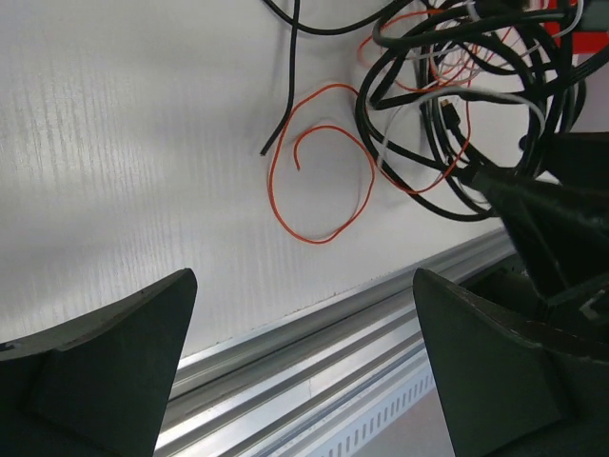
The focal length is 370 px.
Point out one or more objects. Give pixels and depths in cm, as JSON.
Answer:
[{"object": "aluminium rail", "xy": [314, 353], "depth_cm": 28.9}]

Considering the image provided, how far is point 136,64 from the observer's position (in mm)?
169

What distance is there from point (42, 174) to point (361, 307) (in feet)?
0.808

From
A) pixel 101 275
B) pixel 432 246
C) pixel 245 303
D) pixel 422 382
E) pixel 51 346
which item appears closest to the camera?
pixel 51 346

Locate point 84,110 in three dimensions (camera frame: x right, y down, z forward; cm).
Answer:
(-9.6, -5.3, 15.9)

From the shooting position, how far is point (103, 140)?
166 millimetres

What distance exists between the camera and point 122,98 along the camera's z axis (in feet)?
0.552

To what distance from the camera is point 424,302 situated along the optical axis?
0.447 ft

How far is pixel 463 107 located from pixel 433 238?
13.4cm

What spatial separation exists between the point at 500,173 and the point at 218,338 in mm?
188

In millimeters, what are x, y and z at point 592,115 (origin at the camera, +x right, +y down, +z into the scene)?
(487, -202, 630)

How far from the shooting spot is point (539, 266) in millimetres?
195

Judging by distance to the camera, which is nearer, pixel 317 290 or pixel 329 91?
pixel 329 91

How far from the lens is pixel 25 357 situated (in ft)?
0.208

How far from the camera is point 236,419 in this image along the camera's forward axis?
247 millimetres

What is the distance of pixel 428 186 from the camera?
13.92 inches

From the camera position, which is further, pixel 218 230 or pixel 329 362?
pixel 329 362

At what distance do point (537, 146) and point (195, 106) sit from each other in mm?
197
